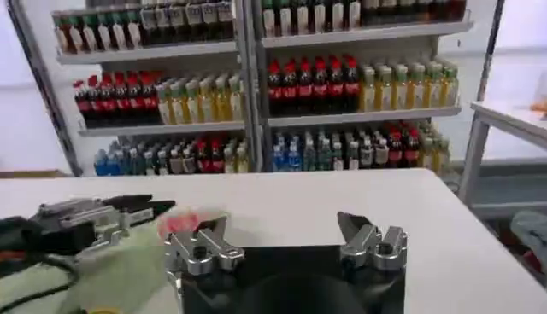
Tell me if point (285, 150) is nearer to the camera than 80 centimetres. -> no
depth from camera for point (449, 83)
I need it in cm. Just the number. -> 125.1
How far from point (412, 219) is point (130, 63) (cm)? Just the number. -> 168.5
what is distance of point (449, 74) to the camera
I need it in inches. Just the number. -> 49.2
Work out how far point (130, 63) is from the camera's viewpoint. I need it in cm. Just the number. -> 160.3
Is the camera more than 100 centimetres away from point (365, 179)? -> no
